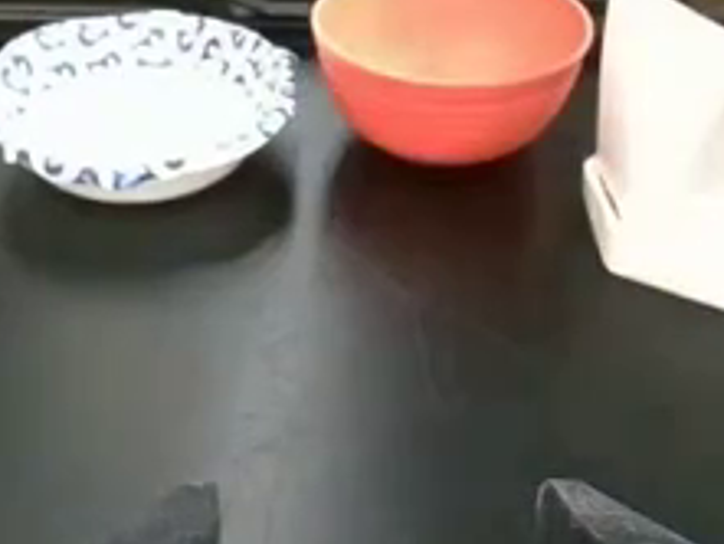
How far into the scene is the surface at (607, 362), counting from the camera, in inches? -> 18.9 in.
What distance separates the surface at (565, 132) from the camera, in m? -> 0.638 m.
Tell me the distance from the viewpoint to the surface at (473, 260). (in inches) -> 21.2 in.
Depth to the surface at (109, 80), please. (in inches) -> 25.8 in.
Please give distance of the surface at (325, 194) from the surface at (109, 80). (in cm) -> 17.0 cm.
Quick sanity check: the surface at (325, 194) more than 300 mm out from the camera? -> Yep.
